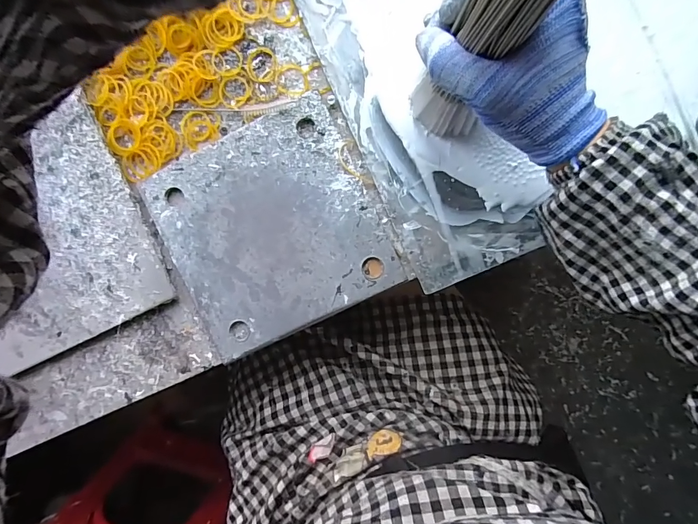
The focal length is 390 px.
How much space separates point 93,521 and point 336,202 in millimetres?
828

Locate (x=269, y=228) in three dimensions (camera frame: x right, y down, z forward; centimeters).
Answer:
(-7.4, -3.1, 36.5)

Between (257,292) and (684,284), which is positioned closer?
(684,284)

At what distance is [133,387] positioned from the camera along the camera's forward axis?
15.20 inches

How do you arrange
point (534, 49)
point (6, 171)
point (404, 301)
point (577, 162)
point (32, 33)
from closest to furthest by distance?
point (32, 33)
point (6, 171)
point (534, 49)
point (577, 162)
point (404, 301)

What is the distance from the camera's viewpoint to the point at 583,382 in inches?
40.51

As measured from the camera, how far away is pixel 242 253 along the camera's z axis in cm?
36.8

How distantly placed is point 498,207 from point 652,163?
0.412 feet

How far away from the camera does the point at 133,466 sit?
84.8 centimetres

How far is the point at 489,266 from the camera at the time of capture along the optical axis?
35.8 centimetres

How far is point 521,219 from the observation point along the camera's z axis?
13.91 inches

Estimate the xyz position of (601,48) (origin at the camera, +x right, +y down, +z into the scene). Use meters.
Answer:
(0.215, -0.182, 0.340)

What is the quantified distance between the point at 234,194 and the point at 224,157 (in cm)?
3.4

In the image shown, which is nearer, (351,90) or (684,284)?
(684,284)

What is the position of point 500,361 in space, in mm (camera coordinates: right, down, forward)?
(174, 114, 457)

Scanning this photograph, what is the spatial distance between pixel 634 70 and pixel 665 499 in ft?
3.752

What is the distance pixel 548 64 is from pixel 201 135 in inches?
11.34

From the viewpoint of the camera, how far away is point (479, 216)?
35.7 centimetres

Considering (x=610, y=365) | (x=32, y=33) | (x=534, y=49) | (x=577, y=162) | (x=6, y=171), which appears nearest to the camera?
(x=32, y=33)

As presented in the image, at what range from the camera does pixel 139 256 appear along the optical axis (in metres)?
0.368

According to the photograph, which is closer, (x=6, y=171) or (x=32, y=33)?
(x=32, y=33)

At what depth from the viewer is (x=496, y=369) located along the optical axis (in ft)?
1.475

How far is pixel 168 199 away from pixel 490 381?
38.8 centimetres
